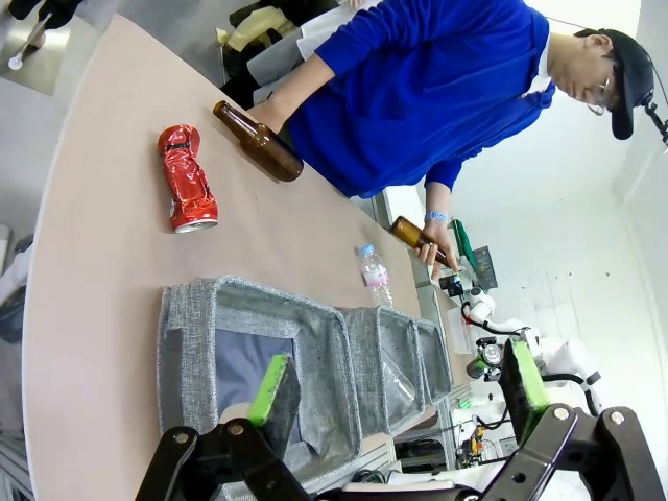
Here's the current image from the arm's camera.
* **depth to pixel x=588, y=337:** 3021 mm
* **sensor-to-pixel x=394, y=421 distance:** 672 mm
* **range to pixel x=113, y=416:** 276 mm
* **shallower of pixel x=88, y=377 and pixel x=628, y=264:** pixel x=88, y=377
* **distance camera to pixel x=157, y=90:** 428 mm
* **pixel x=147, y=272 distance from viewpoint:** 362 mm
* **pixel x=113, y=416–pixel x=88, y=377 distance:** 42 mm
